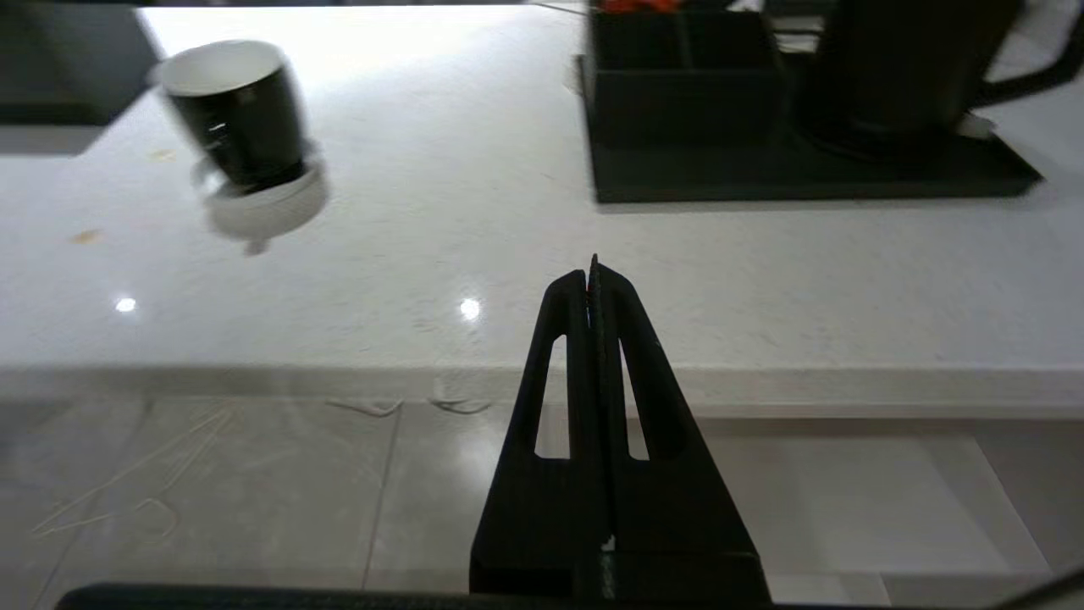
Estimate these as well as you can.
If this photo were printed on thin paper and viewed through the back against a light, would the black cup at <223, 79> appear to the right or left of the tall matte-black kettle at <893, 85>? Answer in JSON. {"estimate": "right"}
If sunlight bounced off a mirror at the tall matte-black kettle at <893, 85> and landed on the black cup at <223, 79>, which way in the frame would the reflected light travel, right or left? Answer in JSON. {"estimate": "left"}
